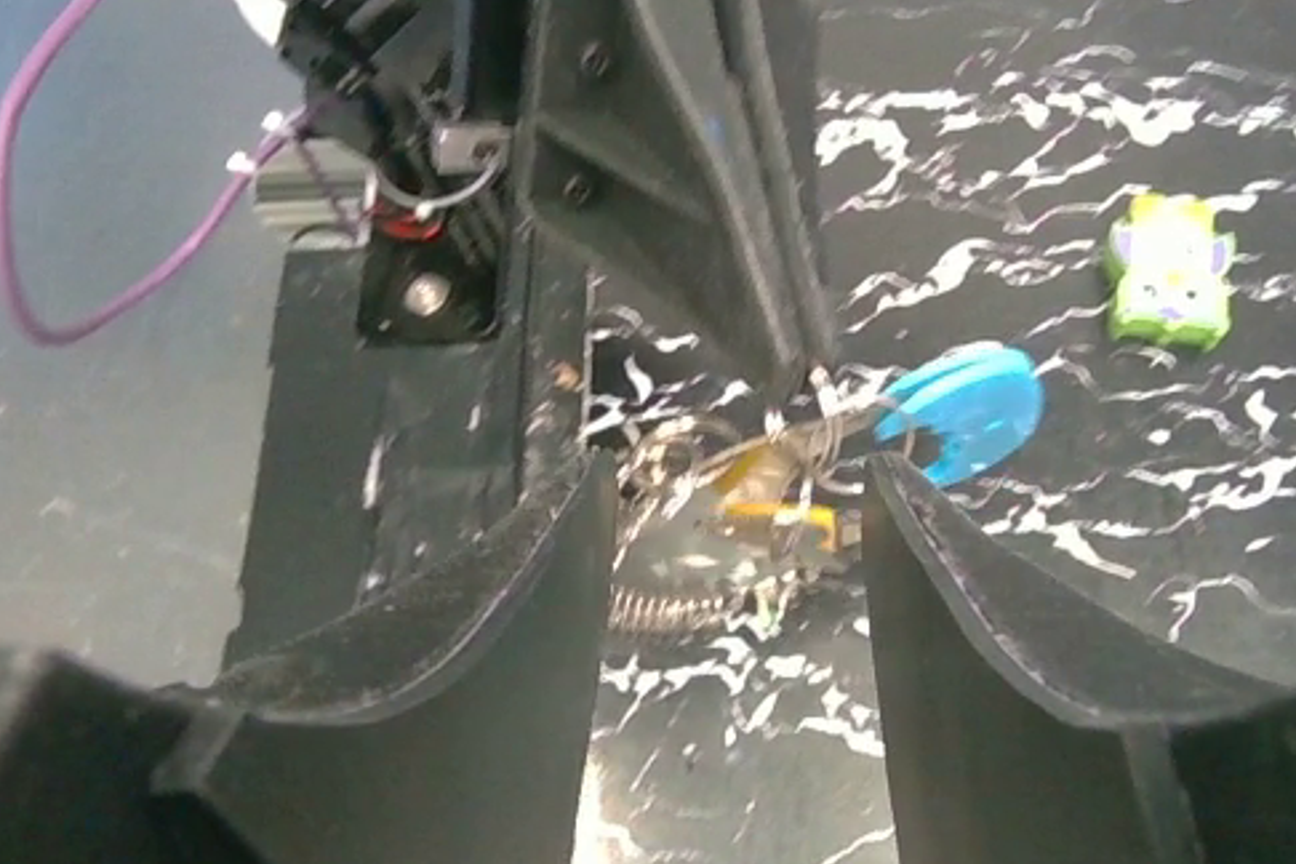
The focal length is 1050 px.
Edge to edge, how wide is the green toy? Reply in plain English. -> Roughly 5.6 cm.
